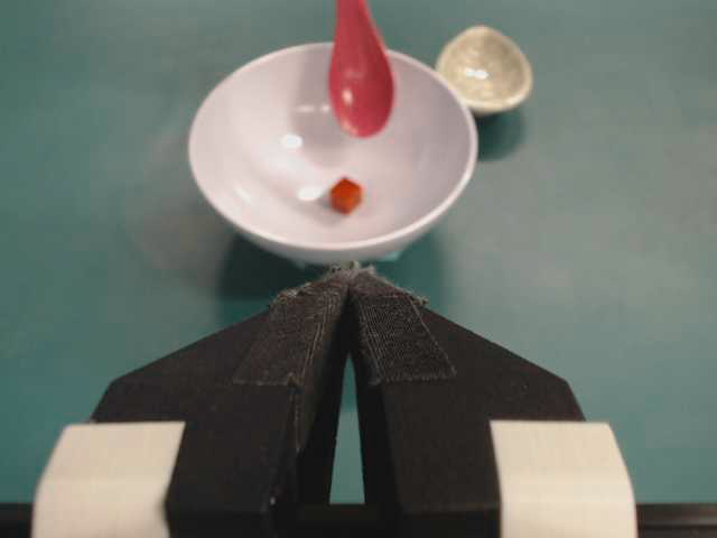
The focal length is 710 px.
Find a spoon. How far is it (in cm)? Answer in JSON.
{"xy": [360, 72], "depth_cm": 26.0}
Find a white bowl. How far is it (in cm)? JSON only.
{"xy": [270, 150], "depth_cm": 26.0}
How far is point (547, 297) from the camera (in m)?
0.24
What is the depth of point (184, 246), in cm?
25.7
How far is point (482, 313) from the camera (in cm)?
24.0
